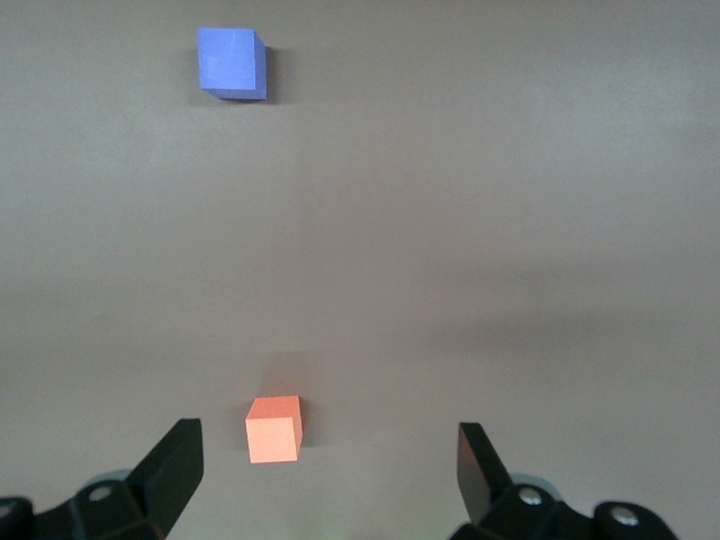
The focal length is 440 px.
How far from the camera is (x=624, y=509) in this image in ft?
0.316

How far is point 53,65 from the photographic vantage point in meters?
0.505

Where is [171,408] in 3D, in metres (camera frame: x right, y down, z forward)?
(-0.267, 0.191, 0.603)

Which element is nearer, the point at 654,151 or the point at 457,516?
the point at 654,151

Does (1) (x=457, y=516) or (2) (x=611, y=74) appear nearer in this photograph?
(2) (x=611, y=74)

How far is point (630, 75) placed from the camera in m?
0.523

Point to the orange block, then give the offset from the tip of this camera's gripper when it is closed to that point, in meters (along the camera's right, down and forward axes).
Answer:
[272, 428], offset (-0.104, 0.139, 0.387)

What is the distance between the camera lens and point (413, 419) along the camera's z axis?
61.4 centimetres

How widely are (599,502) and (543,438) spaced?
14.5cm

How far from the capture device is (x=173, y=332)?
1.900 feet

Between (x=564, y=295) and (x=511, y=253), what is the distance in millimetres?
95

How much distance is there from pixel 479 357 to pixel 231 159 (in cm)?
41.6

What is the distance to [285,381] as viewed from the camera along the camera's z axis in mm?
598

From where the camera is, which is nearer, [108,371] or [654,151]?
[654,151]

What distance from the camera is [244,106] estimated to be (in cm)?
52.0

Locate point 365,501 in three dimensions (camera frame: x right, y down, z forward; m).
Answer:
(0.003, 0.341, 0.642)

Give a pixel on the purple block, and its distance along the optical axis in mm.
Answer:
(233,63), 454 mm

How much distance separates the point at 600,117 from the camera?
53.2 centimetres

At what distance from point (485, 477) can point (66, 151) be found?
0.604 metres
